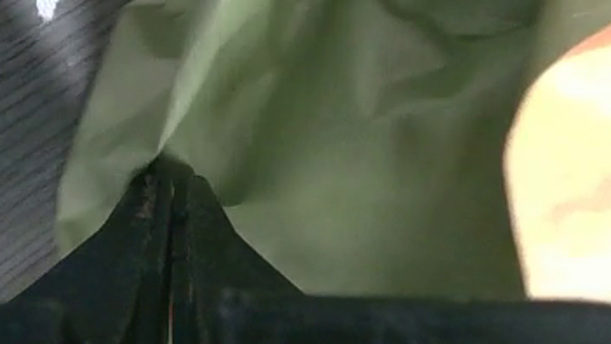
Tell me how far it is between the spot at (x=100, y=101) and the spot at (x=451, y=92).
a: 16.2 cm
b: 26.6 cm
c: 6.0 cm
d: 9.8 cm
c

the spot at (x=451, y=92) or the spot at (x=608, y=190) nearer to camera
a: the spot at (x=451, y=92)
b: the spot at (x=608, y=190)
b

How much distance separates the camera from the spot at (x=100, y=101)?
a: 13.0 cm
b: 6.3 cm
a

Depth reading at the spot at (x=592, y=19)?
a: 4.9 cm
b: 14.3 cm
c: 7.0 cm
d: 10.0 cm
d

